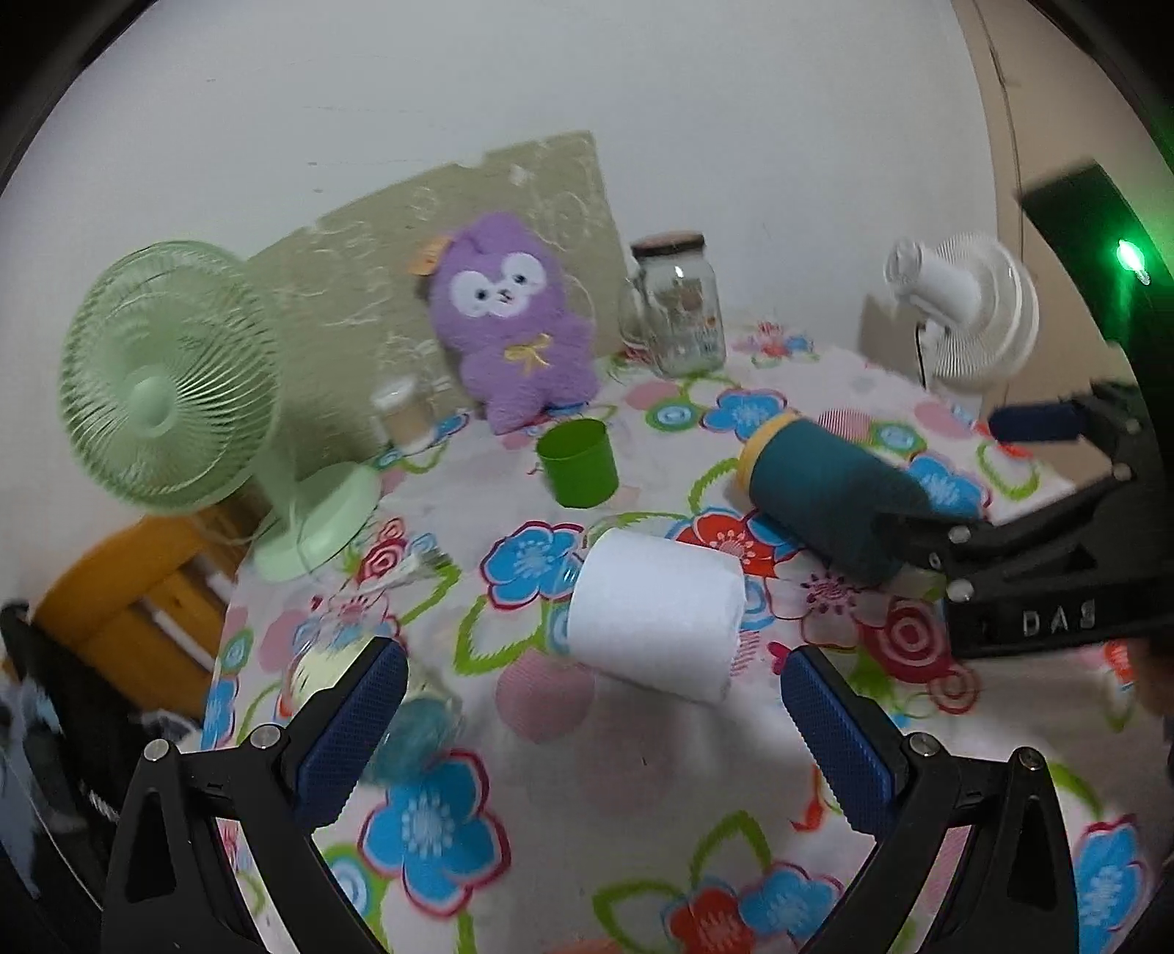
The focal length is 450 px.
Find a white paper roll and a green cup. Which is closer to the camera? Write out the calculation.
White paper roll: at (658, 607), depth ≈ 17.4 cm
Green cup: at (577, 459), depth ≈ 29.9 cm
Comparison: 17.4 < 29.9
Answer: white paper roll
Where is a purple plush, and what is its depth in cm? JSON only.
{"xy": [495, 299], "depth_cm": 38.3}
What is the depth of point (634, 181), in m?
0.430
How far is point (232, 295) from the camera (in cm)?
20.9
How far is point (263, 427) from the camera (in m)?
0.277
